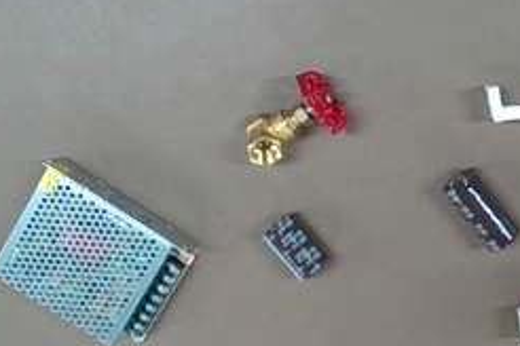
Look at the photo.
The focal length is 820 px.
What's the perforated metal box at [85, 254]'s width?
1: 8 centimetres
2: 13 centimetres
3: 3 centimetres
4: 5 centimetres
2
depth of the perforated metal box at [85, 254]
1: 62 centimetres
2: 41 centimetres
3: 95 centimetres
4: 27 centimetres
1
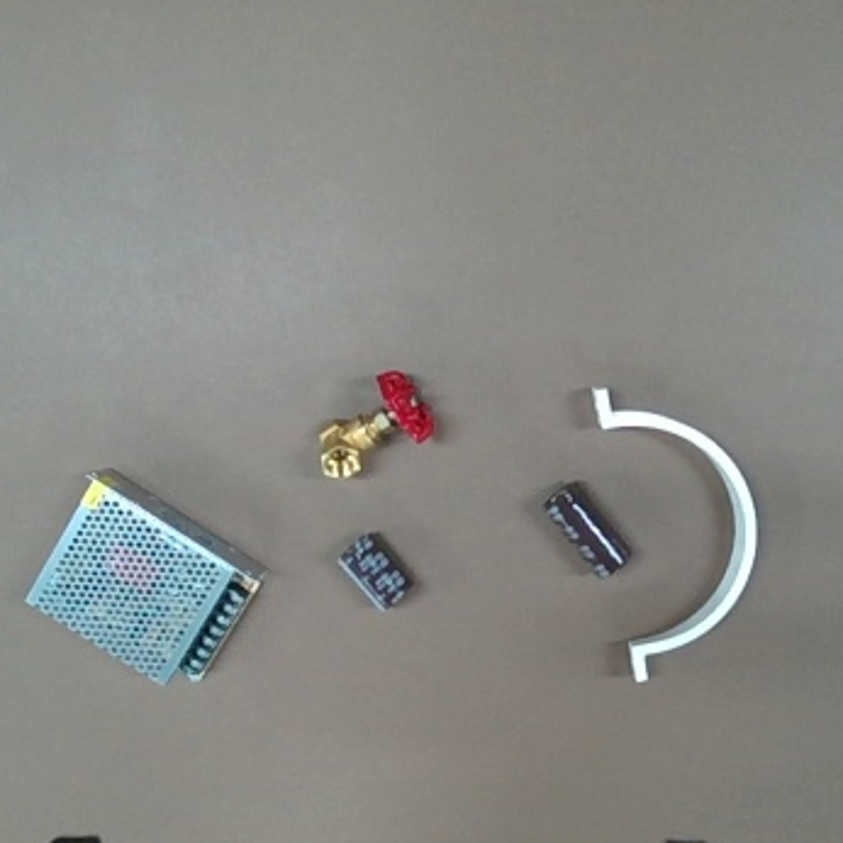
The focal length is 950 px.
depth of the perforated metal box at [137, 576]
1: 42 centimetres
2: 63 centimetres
2
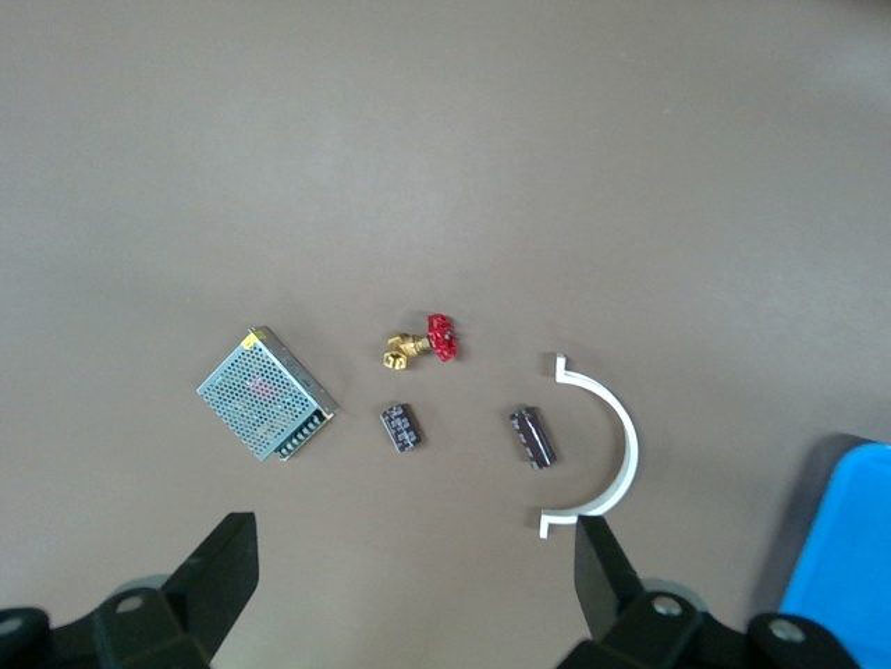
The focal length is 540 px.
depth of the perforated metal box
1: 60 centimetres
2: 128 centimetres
1
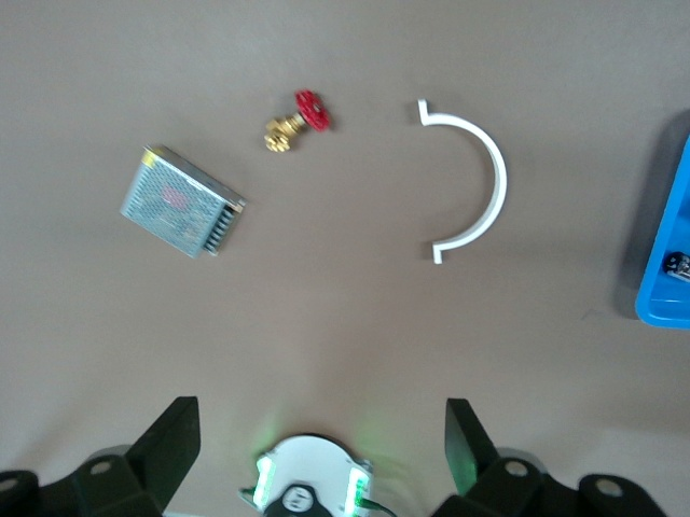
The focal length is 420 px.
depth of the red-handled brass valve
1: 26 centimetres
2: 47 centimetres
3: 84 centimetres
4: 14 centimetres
2
